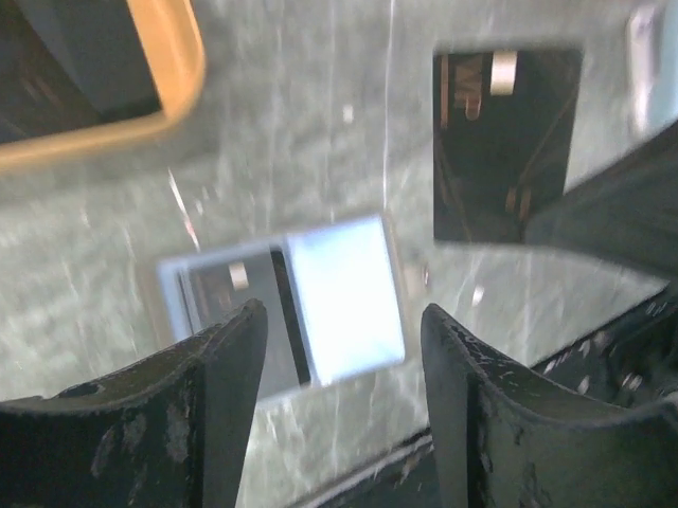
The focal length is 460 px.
Verify: the surface at (36,355) has smaller depth from the camera than the surface at (570,296). True or false?
true

the camera and the surface at (260,124) more than 0.2 m apart? True or false?
true

Compare the depth of the surface at (635,91) and the surface at (97,128). Which is farther?
surface at (635,91)

Tell me how far into the scene the surface at (375,121) sits, measured from the camera. Report lengths in metres. Just the number.
0.305

